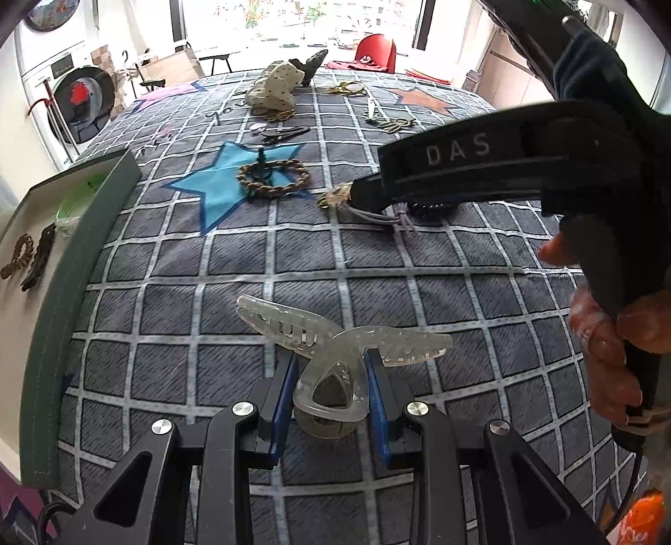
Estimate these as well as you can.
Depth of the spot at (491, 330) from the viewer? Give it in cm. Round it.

15 cm.

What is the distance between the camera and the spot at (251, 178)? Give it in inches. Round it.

8 in.

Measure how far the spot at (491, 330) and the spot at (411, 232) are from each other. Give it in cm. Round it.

9 cm.

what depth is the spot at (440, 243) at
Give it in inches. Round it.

7 in.

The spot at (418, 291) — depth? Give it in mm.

162 mm.

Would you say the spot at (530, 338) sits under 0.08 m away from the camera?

No.

